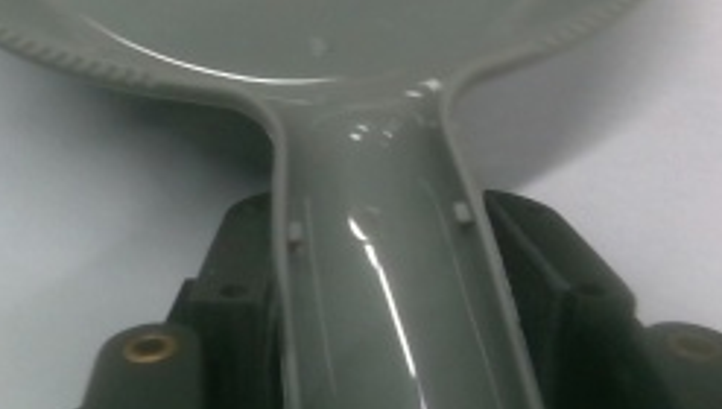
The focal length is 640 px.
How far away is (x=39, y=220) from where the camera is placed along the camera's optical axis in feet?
0.402

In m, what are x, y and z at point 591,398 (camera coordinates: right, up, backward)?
(0.026, -0.022, -0.073)

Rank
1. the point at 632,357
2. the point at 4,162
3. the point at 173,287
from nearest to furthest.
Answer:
the point at 632,357, the point at 173,287, the point at 4,162

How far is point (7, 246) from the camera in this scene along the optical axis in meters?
0.120

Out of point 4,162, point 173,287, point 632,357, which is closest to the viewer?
point 632,357

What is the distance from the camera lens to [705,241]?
4.98 inches

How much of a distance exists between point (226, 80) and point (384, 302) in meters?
0.056

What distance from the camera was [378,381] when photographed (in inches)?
3.02

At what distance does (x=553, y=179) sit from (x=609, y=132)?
17mm

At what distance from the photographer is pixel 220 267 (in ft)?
0.259

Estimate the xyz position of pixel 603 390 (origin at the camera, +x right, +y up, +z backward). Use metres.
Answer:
(0.027, -0.021, -0.072)

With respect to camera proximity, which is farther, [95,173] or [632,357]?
[95,173]

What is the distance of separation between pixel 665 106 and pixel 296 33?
0.263ft

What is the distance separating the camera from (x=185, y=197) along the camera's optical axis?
110 mm

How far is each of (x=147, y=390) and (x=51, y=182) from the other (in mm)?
80

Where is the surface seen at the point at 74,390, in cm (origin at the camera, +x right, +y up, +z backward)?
(-5.2, -3.4, -11.2)

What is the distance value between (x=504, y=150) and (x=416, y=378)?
5.8cm

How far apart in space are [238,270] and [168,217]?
1.47 inches

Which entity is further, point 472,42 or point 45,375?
point 472,42

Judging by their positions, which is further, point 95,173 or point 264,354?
point 95,173

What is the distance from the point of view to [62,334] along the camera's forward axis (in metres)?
0.115

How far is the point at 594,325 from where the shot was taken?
2.85 inches

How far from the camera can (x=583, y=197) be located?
0.129m
